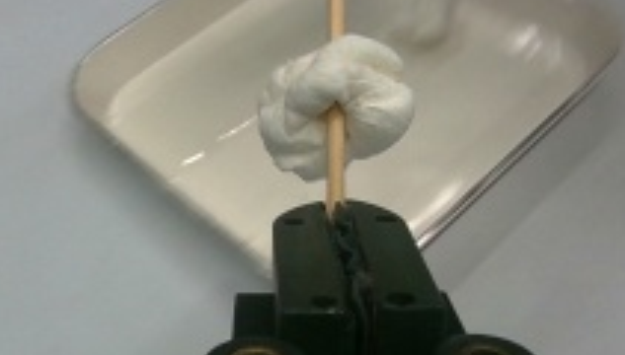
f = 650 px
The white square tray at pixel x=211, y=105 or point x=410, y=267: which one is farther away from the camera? The white square tray at pixel x=211, y=105
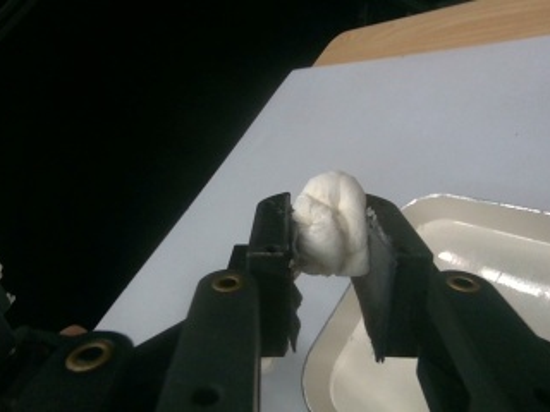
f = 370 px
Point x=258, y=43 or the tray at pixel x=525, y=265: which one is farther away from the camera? Point x=258, y=43
